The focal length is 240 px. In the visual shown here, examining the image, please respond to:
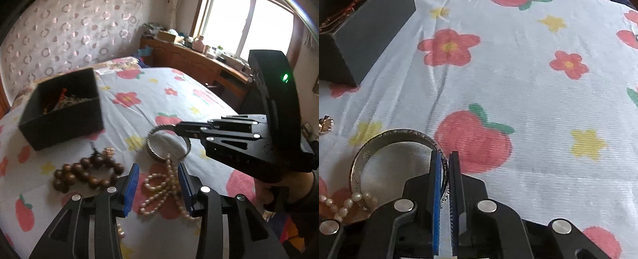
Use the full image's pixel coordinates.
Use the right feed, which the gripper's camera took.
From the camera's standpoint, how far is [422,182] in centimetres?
9.5

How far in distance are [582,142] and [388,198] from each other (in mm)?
126

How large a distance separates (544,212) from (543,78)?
4.05 inches

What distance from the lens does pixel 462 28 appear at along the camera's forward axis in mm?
220

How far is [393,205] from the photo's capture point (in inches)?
3.05

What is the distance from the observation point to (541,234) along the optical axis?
3.03 inches

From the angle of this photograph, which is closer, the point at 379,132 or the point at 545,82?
the point at 379,132

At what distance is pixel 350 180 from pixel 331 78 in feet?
0.34

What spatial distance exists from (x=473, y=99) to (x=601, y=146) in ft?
0.31

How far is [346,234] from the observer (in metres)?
0.07

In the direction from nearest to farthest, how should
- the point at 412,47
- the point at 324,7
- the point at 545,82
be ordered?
the point at 545,82 → the point at 412,47 → the point at 324,7

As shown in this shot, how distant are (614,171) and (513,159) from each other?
0.07 meters

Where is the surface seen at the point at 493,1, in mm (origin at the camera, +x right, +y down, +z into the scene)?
(21, -147, 251)

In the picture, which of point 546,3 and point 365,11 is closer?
point 365,11

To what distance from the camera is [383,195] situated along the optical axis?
13.0cm

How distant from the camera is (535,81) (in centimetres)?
17.9

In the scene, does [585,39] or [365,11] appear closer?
[365,11]

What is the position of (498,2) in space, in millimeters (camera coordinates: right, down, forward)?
(27, -146, 250)

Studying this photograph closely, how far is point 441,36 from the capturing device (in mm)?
214

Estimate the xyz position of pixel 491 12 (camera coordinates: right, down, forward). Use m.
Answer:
(0.018, -0.126, 0.237)

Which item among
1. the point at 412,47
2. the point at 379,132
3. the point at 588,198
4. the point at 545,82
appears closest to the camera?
the point at 588,198

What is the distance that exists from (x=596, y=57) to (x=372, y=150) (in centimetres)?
20.1

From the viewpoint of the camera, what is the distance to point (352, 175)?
0.416ft
